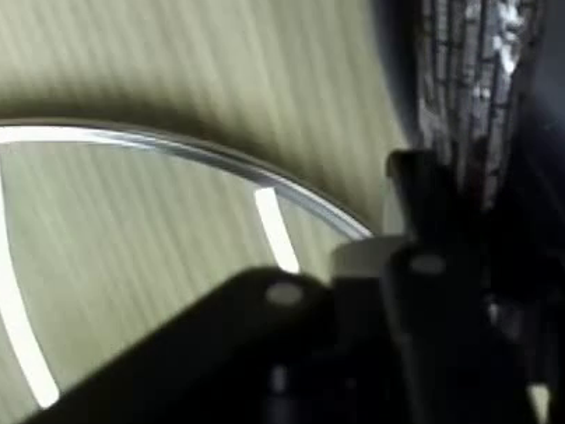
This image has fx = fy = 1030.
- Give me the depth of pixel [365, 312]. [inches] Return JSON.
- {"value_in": 5.1}
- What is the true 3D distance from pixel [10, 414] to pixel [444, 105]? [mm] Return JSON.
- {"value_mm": 257}
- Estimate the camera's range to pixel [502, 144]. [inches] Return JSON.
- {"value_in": 6.1}
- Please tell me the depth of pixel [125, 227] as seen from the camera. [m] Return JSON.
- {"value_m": 0.325}
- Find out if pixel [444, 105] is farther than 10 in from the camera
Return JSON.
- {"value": false}
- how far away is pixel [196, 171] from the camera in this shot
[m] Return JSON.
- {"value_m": 0.313}
